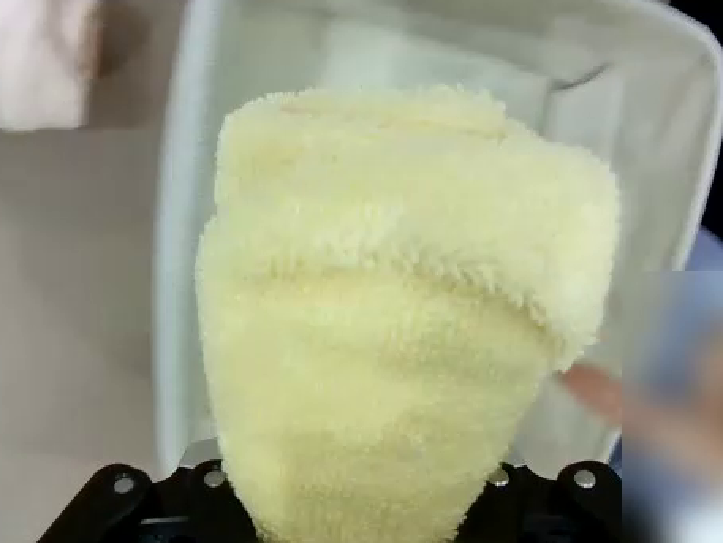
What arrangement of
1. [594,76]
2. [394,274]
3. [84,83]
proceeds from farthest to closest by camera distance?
[594,76]
[84,83]
[394,274]

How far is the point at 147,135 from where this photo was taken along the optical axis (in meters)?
0.270

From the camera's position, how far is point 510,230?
0.081 m

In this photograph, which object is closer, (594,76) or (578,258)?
(578,258)

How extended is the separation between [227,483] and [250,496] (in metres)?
0.011

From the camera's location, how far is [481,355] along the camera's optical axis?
8.5 centimetres

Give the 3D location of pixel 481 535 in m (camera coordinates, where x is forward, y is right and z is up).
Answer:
(0.093, 0.021, -0.047)

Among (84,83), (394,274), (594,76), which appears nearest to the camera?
(394,274)

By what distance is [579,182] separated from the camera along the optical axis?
0.085m

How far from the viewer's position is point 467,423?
8.9 cm

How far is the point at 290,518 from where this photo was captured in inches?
3.69

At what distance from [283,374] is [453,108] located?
0.051 meters

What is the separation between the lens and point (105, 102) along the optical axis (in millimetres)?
256

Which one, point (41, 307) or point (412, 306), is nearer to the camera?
point (412, 306)

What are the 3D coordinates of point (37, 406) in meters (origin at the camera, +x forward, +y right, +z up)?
(0.312, -0.201, -0.084)

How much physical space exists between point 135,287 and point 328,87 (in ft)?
0.490

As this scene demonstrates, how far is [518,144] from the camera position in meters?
0.087

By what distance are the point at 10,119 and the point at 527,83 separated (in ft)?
0.848

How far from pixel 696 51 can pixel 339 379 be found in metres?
0.223

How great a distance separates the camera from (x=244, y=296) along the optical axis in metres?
0.087

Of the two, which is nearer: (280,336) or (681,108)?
(280,336)

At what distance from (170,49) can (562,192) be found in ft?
0.761

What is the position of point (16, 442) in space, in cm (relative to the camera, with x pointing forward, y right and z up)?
(31.7, -22.5, -11.2)
